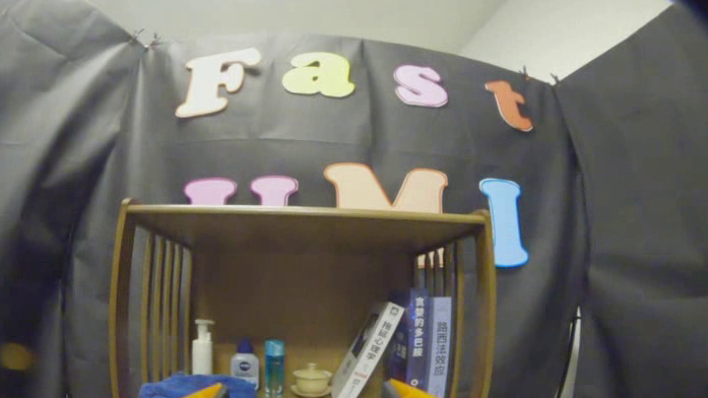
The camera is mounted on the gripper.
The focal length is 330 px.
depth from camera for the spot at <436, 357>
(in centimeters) ~50.1 cm
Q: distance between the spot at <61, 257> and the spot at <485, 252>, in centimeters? ~98.1 cm
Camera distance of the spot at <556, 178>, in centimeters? ~106.2 cm
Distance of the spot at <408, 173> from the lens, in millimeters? ~975 mm
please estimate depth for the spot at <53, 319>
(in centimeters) ~52.9 cm
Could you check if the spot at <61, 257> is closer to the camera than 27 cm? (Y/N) N
